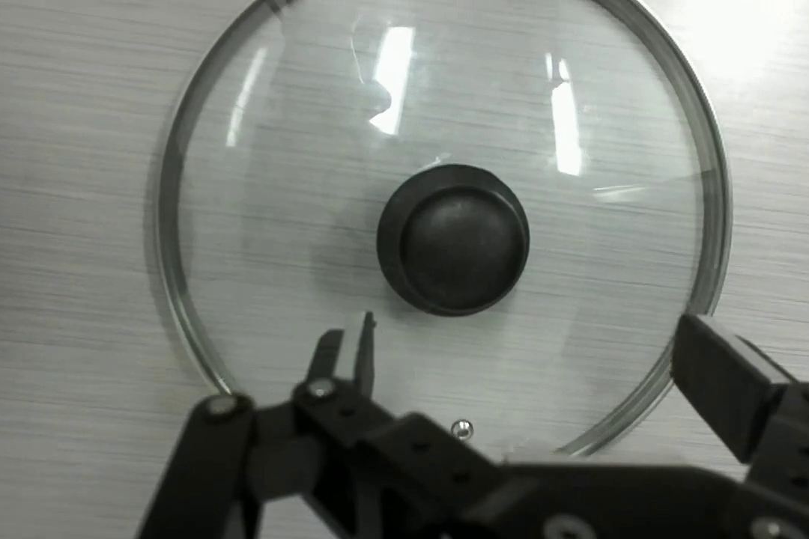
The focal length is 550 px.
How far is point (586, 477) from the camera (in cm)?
9.4
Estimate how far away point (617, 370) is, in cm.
26.4
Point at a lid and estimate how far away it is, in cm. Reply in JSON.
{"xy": [445, 169], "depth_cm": 21.0}
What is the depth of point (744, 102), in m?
0.25
